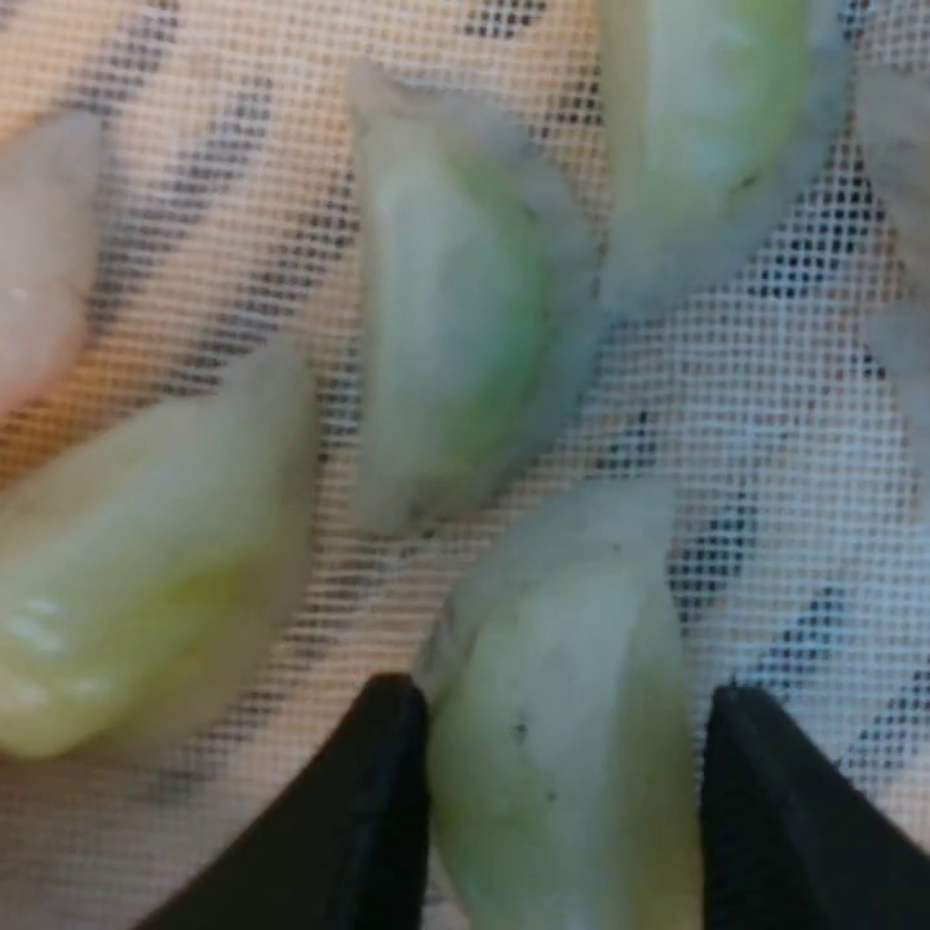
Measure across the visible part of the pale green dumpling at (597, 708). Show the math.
Real size ~ 2.4 cm
Opposite edges: (429, 722), (689, 701)
Apparent size = sqrt((689 - 429)**2 + (722 - 701)**2) = 261 px
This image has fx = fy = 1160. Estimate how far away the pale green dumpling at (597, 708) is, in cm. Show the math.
Distance from the camera = focal length * real size / apparent size = 1160 * 2.4 / 261 = 10.7 cm
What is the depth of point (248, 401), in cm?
11.3
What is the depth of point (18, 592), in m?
0.10
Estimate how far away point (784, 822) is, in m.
0.09
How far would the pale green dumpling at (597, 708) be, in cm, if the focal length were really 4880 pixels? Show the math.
Distance from the camera = focal length * real size / apparent size = 4880 * 2.4 / 261 = 44.9 cm
